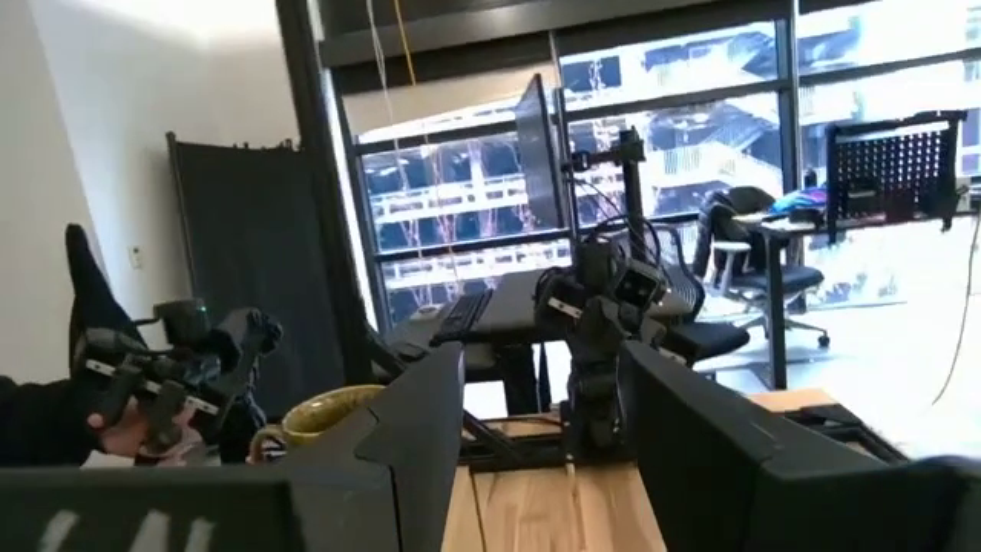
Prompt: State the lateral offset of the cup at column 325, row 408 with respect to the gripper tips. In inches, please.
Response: 7.0 left

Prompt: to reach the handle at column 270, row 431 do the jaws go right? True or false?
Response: false

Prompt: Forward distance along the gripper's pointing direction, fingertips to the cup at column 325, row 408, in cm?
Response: 30.3

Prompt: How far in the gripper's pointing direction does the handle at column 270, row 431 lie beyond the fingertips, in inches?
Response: 11.0

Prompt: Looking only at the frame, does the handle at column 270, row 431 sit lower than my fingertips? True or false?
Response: true

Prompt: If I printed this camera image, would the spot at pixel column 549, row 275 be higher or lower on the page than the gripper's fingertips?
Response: higher

